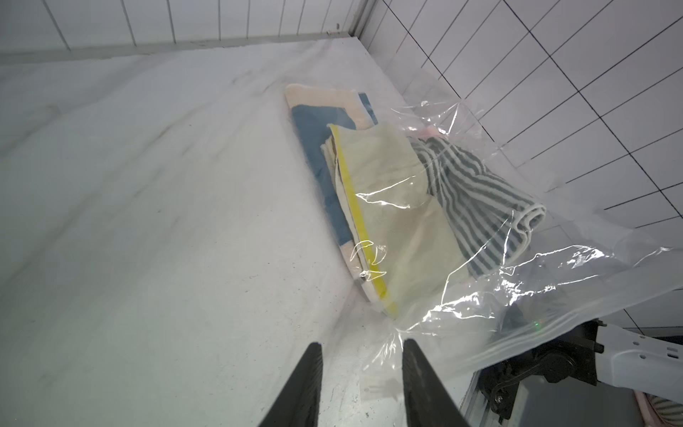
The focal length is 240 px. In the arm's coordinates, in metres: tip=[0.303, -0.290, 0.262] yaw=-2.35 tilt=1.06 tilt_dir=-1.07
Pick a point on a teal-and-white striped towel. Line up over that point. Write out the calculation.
Teal-and-white striped towel: at (494, 215)
Where the gripper would land: (258, 356)
Gap right in the picture ≈ 0.280 m
Gap up in the picture ≈ 0.169 m
Picture right, in the arm's axes = (cos(yaw), sin(yaw)) = (cos(-2.35), sin(-2.35)) = (-0.703, -0.711)
Picture up, in the arm's axes = (-sin(yaw), cos(yaw)) = (0.711, -0.703)
Move = gap right × picture right + gap up × picture up = 0.280 × (-0.703, -0.711) + 0.169 × (0.711, -0.703) = (-0.077, -0.318) m
Target = tip + move = (0.303, -0.290) + (-0.077, -0.318) = (0.226, -0.608) m
Distance to move = √((-0.077)² + (-0.318)²) = 0.327 m
Lined up before the move (within 0.02 m)? 0.327 ≥ 0.02, so no
